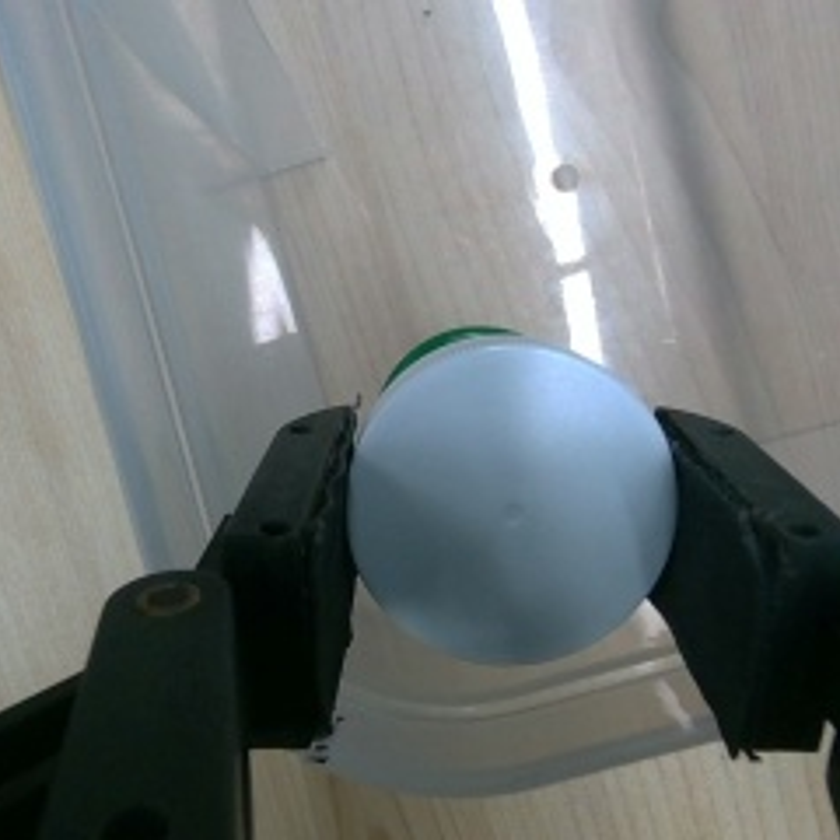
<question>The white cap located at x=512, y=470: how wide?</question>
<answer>37 millimetres</answer>
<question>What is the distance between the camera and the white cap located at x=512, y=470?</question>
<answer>86 millimetres</answer>
